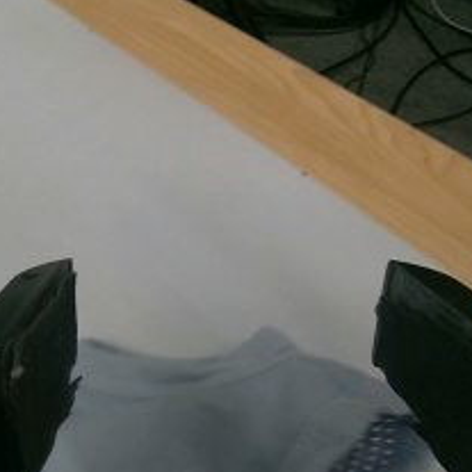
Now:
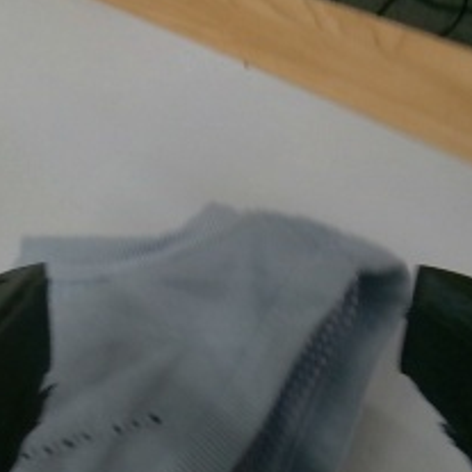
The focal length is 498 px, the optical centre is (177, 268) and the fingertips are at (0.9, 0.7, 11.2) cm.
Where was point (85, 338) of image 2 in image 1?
[119, 450]
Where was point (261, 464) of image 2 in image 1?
out of view
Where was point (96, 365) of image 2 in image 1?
out of view
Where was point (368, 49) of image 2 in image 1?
[418, 167]
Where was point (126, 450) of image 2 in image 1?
out of view
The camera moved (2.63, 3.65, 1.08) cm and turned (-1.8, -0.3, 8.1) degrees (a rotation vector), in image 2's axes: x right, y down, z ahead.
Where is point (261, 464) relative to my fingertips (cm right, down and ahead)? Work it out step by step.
Same point in image 1: out of view, so can't triangulate
Depth by eye: about 12.2 cm
Right of the camera = (x - centre x) * depth / focal length = (261 - 177) * 12.2 / 498 = 2.1 cm
Down from the camera = (y - centre y) * depth / focal length = (464 - 268) * 12.2 / 498 = 4.8 cm
Offset = (right, down, depth) - fingertips = (2.1, 4.8, 12.2) - (0.9, 0.7, 11.2) = (1.2, 4.1, 1.0) cm
If I closed now, would that point be between the fingertips? no
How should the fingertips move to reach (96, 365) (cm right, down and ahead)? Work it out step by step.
Same point in image 1: out of view, so can't triangulate
Depth by eye: about 16.9 cm
Right of the camera = (x - centre x) * depth / focal length = (96 - 177) * 16.9 / 498 = -2.7 cm
Down from the camera = (y - centre y) * depth / focal length = (365 - 268) * 16.9 / 498 = 3.3 cm
Offset = (right, down, depth) - fingertips = (-2.7, 3.3, 16.9) - (0.9, 0.7, 11.2) = (-3.6, 2.6, 5.7) cm
If I closed now, would that point be between the fingertips? no
